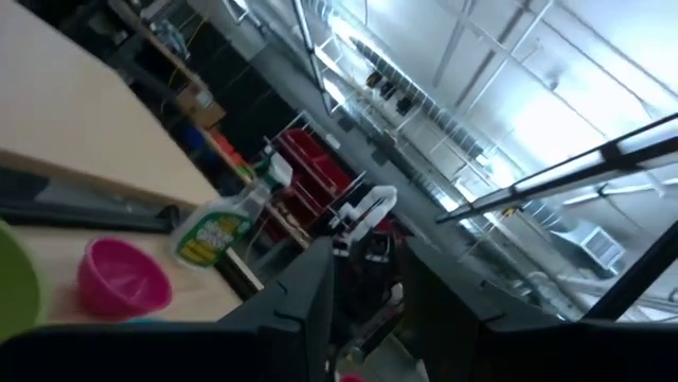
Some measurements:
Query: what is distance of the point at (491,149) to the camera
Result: about 3.73 meters
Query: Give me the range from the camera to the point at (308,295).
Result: about 0.07 meters
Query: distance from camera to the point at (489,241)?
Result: about 4.60 meters
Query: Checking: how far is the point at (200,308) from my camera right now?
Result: about 0.58 meters
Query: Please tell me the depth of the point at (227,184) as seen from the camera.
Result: about 2.74 meters
